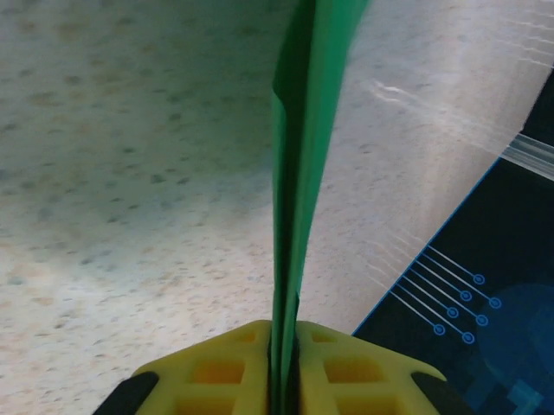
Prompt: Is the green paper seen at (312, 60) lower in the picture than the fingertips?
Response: No.

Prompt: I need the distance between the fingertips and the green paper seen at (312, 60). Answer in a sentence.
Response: The green paper is located 9.8 cm from the end effector's fingertips.

